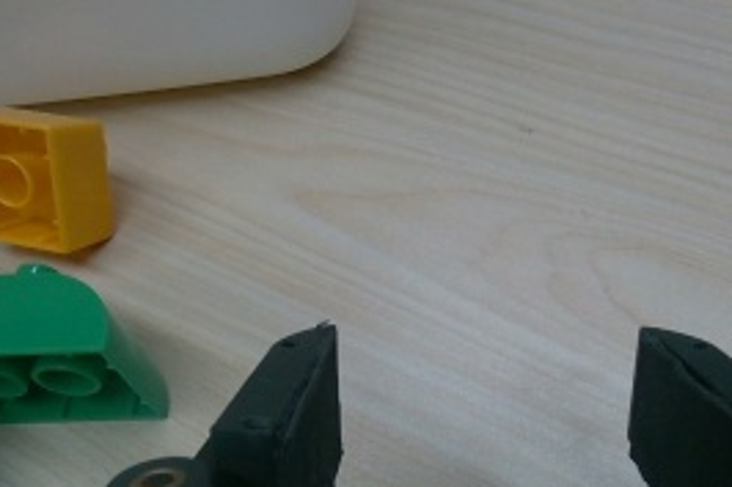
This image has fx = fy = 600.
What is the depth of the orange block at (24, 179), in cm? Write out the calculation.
True span ≈ 3.4 cm
Opposite edges: (24, 111), (24, 246)
Span in pixels = 246 - 111 = 135 px
Distance = focal length × true span / span in pixels = 600 × 3.4 / 135 = 15.1 cm
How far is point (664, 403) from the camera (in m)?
0.09
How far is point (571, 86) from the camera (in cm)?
20.4
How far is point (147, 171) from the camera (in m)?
0.18
